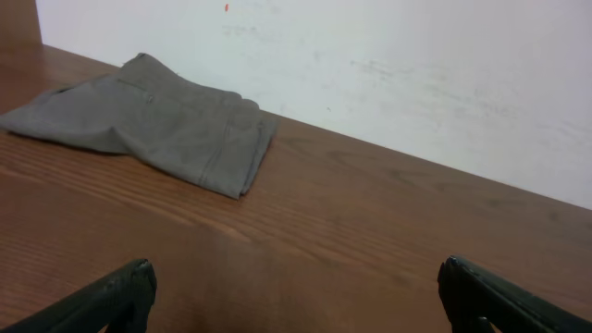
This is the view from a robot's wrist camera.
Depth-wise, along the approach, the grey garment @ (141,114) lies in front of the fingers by 12.6 in.
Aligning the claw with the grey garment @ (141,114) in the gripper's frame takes 8.3 in left and 1.6 in down.
